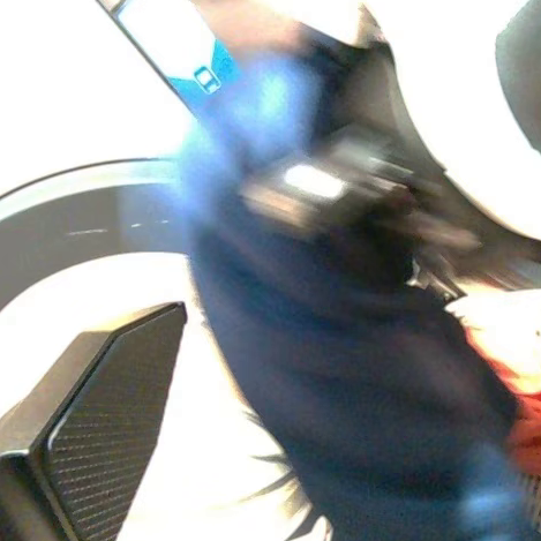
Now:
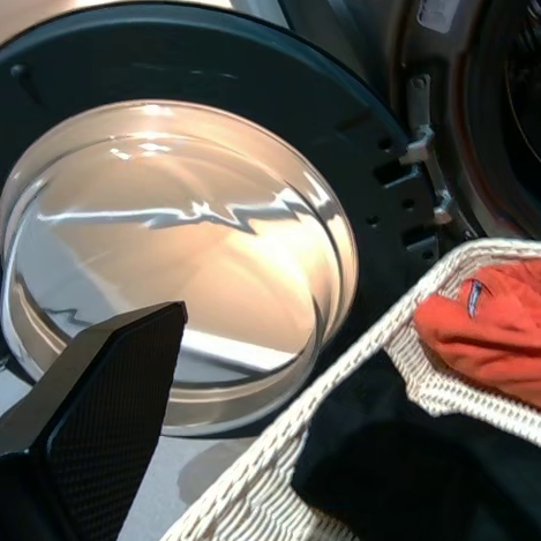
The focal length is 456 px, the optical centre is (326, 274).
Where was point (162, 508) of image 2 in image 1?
out of view
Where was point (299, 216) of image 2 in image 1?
hidden
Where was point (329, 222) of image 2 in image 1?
hidden
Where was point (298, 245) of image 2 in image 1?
hidden
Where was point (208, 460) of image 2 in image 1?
out of view
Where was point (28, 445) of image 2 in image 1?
on the gripper
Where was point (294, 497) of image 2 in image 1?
out of view
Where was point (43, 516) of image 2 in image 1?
on the gripper
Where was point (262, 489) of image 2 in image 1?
out of view
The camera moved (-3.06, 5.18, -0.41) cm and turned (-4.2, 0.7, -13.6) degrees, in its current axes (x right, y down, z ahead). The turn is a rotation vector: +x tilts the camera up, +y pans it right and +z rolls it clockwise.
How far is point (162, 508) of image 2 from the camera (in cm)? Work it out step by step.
In image 1: out of view, so can't triangulate
Estimated depth ≈ 74.7 cm
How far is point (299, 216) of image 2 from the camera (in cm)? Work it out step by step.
In image 1: hidden, so can't triangulate
Estimated depth ≈ 34.1 cm
